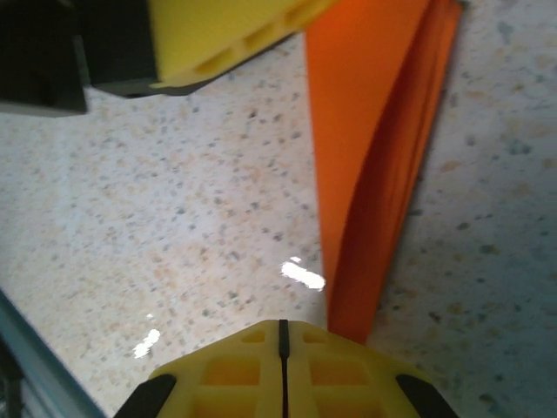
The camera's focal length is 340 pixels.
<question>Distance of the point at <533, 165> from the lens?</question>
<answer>approximately 66 millimeters</answer>
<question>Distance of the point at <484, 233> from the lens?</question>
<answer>approximately 72 millimeters</answer>
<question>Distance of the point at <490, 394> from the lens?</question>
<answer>approximately 75 millimeters</answer>
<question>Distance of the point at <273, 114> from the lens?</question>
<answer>approximately 100 millimeters</answer>
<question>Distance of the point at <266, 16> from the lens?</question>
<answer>approximately 66 millimeters</answer>
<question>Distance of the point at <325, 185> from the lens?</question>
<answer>approximately 93 millimeters</answer>
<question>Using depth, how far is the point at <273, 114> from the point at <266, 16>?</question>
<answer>approximately 35 millimeters</answer>
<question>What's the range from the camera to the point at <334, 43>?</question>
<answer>approximately 86 millimeters</answer>
